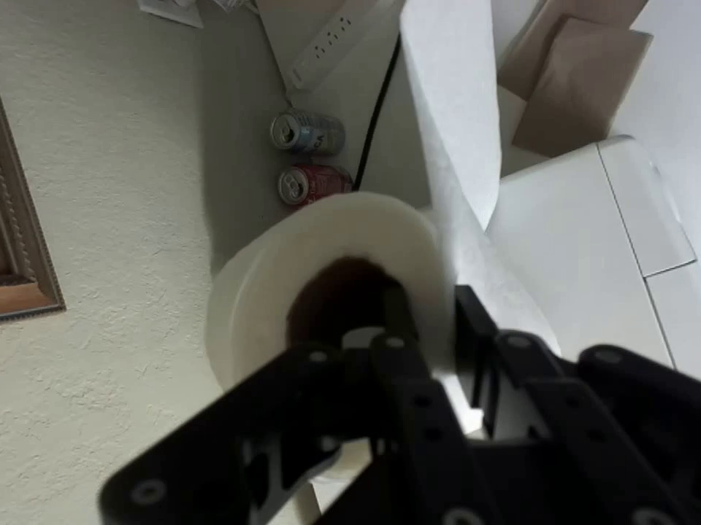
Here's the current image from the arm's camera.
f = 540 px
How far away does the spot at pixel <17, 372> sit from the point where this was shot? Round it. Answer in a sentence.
Along the camera's viewing axis, the spot at pixel <17, 372> is 16in out.
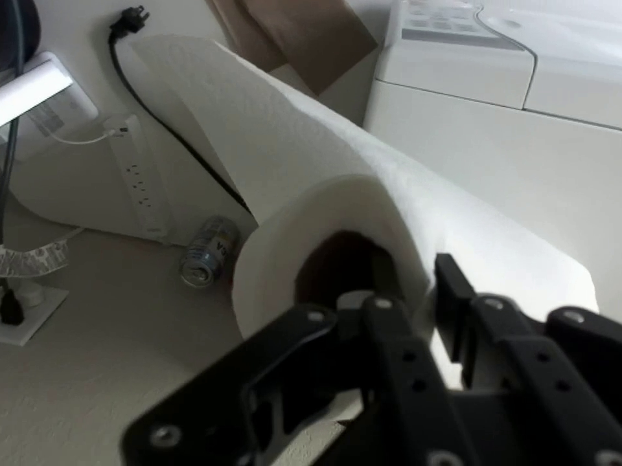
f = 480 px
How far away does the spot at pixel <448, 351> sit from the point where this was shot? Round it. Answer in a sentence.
Along the camera's viewing axis, the spot at pixel <448, 351> is 6in out.
